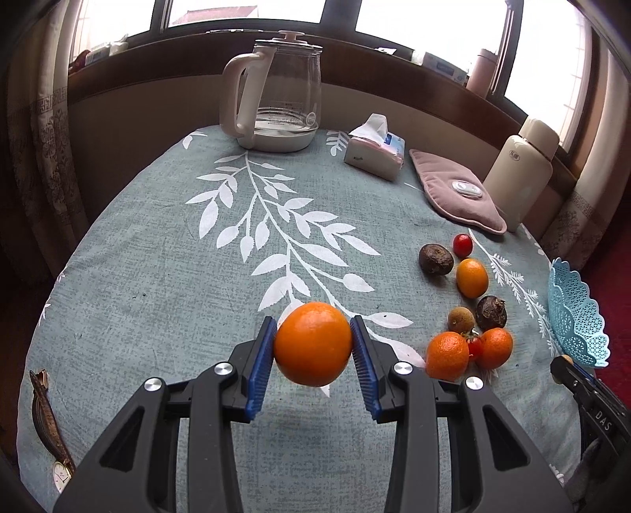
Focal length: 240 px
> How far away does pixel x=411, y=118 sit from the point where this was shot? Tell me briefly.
In camera coordinates, pixel x=411, y=118 has a depth of 48.9 centimeters.
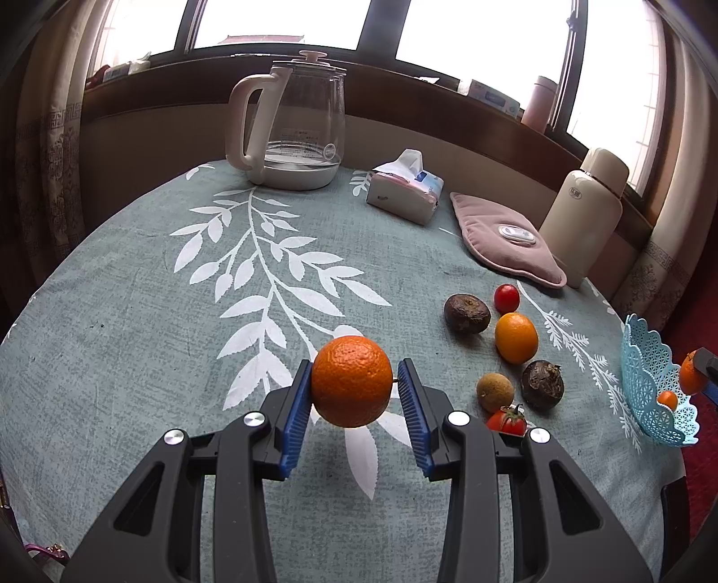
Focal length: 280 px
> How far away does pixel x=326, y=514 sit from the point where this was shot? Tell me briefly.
In camera coordinates, pixel x=326, y=514 has a depth of 9.7 centimeters.
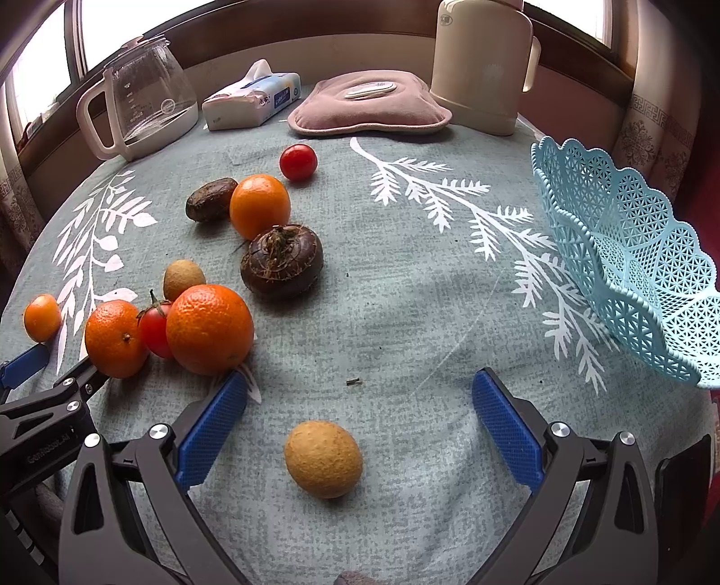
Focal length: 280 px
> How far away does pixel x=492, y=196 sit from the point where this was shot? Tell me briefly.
In camera coordinates, pixel x=492, y=196 has a depth of 18.3 centimeters.
